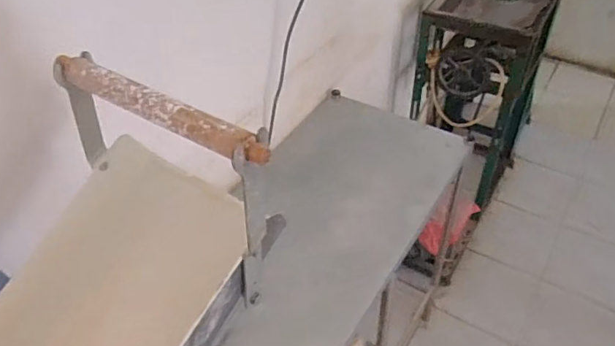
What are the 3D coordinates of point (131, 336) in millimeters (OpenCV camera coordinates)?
(-202, 188, 580)

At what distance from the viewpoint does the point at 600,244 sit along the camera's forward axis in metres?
2.105

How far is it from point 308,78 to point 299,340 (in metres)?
0.635

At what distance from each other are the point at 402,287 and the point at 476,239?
2.267ft

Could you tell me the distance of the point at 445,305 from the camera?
1.723 m

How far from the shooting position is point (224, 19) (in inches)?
38.42

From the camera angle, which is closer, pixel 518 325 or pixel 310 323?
pixel 310 323

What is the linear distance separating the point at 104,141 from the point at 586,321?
184.0 cm

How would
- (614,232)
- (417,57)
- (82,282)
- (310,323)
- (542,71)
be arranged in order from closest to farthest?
1. (82,282)
2. (310,323)
3. (417,57)
4. (614,232)
5. (542,71)

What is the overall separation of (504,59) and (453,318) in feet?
2.829

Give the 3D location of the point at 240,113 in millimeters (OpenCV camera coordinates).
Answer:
(-142, -127, 1074)

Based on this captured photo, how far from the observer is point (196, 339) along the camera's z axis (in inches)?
19.49

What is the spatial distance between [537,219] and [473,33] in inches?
41.00

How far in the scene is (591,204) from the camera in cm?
221.3

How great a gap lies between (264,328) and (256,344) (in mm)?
29

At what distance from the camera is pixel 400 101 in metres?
1.847

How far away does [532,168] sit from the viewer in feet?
7.308

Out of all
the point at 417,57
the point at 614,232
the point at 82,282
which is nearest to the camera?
the point at 82,282

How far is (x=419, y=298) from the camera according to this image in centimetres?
167.5

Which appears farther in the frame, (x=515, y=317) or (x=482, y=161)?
(x=515, y=317)

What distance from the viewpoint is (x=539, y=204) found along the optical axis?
2294 mm

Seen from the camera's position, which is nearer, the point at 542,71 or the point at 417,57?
the point at 417,57

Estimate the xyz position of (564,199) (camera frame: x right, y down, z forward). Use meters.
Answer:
(1.161, 0.120, 2.262)
